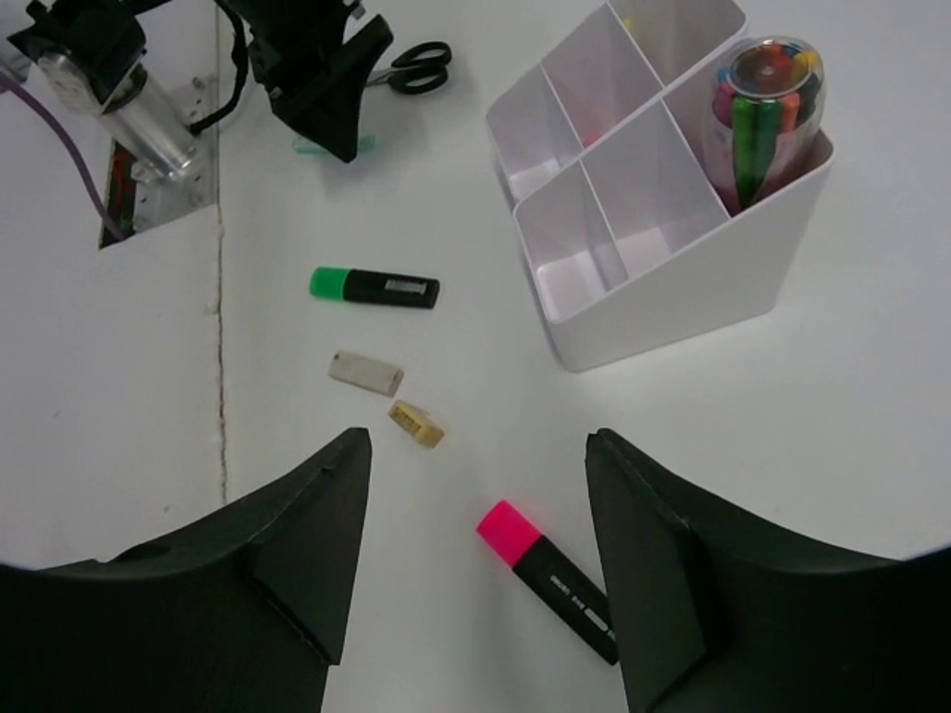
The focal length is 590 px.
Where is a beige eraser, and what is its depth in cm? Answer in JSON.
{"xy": [413, 419], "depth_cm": 37.9}
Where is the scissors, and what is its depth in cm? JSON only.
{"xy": [418, 73], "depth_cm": 55.7}
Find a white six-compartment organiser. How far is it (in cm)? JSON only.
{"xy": [642, 214], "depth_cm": 40.1}
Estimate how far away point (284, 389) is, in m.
0.440
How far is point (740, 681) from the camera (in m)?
0.064
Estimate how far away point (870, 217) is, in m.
0.383
